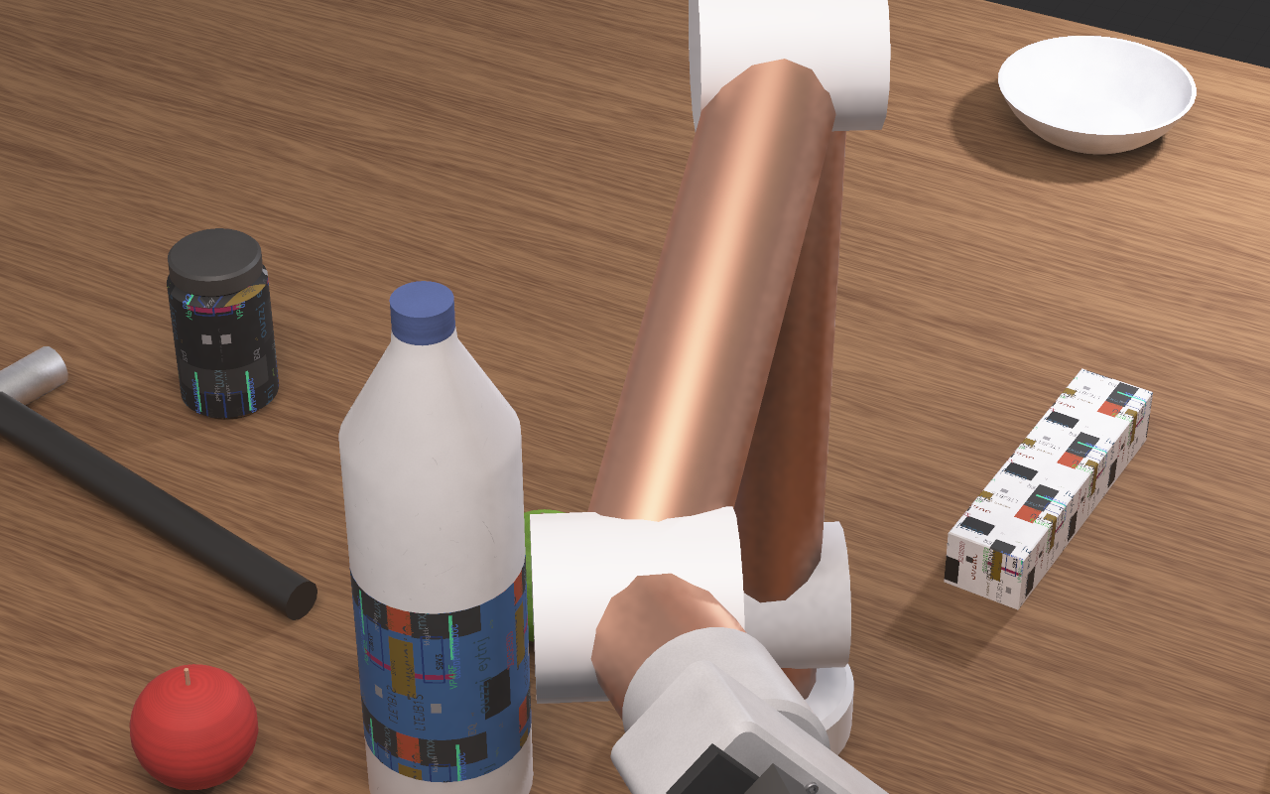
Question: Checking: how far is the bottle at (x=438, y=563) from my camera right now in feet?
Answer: 4.2ft

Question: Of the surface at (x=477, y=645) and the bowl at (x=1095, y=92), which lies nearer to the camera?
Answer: The surface at (x=477, y=645)

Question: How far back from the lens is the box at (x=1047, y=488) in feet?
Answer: 5.1ft

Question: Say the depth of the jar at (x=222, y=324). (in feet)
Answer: 5.4ft

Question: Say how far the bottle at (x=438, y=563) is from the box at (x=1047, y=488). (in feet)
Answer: 1.4ft

